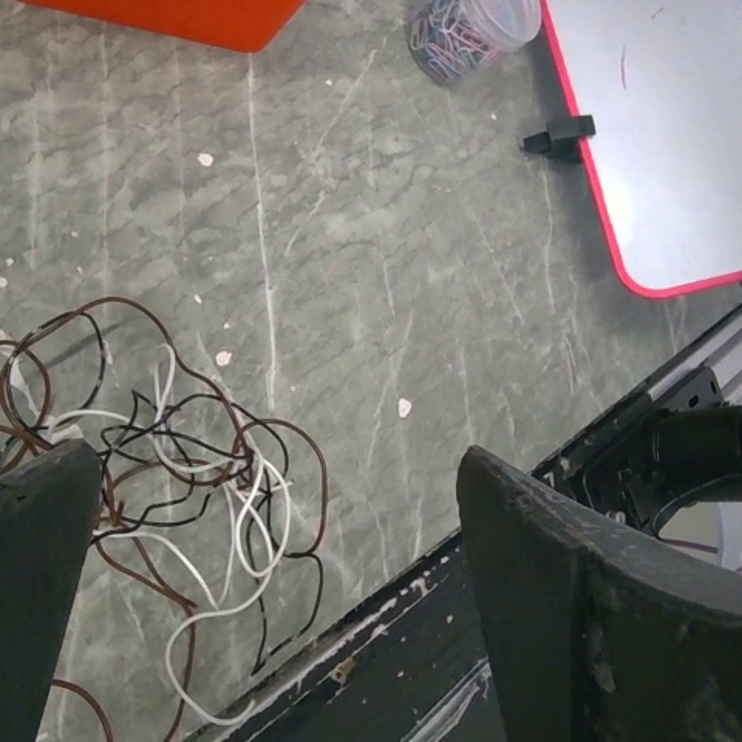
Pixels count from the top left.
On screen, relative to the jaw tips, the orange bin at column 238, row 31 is higher.
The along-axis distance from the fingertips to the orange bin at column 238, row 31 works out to 9.8 in.
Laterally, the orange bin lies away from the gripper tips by 1.1 in to the left.
